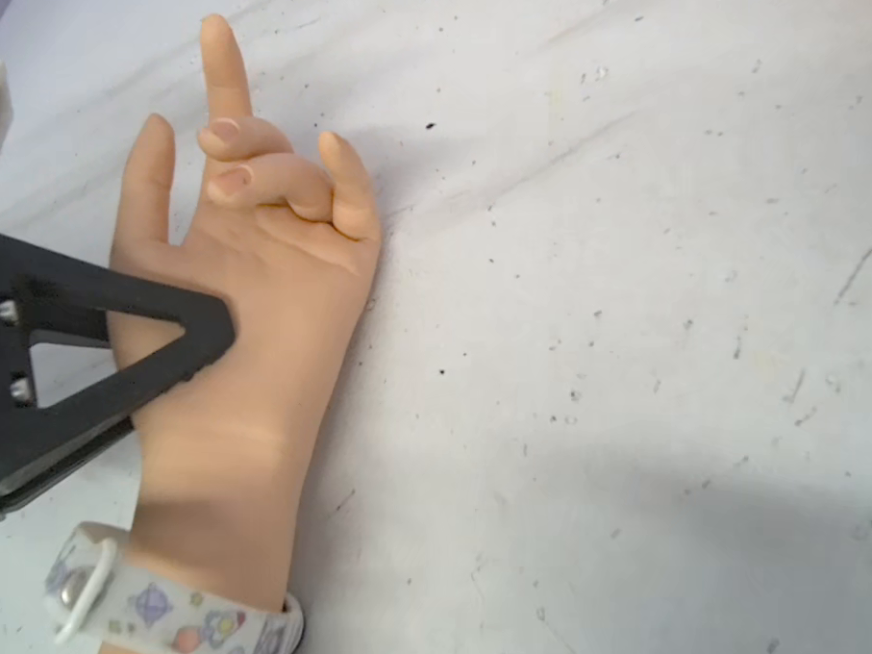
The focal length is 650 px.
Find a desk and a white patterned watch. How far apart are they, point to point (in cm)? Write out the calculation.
Desk: at (670, 365), depth ≈ 17.7 cm
White patterned watch: at (191, 624), depth ≈ 15.9 cm
Difference across the image ≈ 13.9 cm
Depth difference = 17.7 - 15.9 = 1.8 cm
Straight-line distance = √(difference across the image² + depth difference²) = √(13.9² + 1.8²) = 14.0 cm
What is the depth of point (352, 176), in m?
0.225
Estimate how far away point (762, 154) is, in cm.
18.9
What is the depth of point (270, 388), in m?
0.199
